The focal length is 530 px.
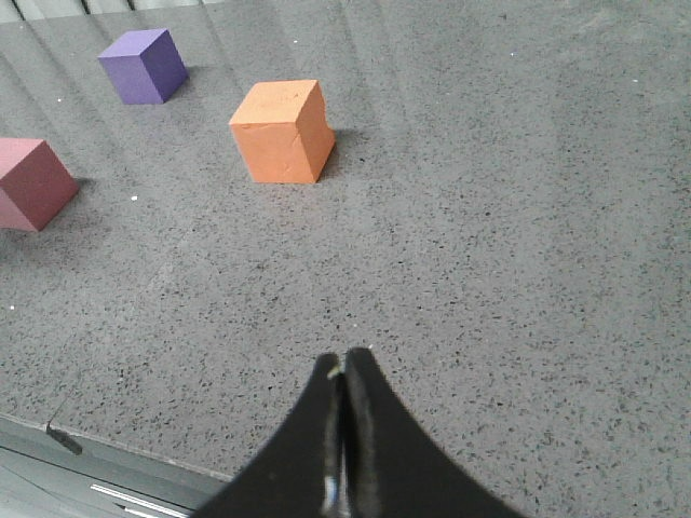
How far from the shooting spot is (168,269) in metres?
0.413

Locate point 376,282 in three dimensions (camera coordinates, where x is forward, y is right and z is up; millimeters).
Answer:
(358, 23, -24)

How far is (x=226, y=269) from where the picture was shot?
0.399 m

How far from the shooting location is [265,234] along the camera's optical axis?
41.7 centimetres

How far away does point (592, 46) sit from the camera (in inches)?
19.59

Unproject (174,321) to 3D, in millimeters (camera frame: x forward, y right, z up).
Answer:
(374, -118, -52)

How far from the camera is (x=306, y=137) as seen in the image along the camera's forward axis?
0.426 m

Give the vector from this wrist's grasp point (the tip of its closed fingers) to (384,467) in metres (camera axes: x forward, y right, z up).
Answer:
(-0.046, 0.003, 0.003)

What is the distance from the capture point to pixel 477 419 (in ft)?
0.915

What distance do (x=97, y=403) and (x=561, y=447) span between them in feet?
0.895

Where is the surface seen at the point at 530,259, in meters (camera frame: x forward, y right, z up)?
(0.343, 0.121, -0.008)

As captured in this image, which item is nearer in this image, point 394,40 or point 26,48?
point 394,40

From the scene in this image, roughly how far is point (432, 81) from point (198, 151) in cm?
23.9

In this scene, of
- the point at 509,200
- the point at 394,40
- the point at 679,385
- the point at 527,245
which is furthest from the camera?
the point at 394,40

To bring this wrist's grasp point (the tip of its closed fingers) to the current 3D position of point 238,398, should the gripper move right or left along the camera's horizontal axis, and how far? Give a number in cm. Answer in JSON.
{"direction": "left", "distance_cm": 6.5}

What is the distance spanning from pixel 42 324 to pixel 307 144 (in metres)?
0.243

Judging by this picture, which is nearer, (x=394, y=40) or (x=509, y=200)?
(x=509, y=200)

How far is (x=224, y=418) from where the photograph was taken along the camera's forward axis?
312mm

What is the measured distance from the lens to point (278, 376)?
324 millimetres

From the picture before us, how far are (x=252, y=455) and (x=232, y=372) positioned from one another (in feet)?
0.188

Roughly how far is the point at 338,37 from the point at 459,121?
24.1 cm

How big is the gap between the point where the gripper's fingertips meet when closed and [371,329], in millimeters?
217

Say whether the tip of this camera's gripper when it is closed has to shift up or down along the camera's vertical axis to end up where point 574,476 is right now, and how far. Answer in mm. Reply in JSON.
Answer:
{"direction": "down", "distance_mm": 75}

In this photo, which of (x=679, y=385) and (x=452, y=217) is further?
(x=452, y=217)

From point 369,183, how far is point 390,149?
0.150 ft

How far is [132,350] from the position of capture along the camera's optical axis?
0.364 m

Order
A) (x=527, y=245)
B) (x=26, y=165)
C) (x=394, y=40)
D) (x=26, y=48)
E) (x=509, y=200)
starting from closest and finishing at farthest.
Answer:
(x=527, y=245) → (x=509, y=200) → (x=26, y=165) → (x=394, y=40) → (x=26, y=48)
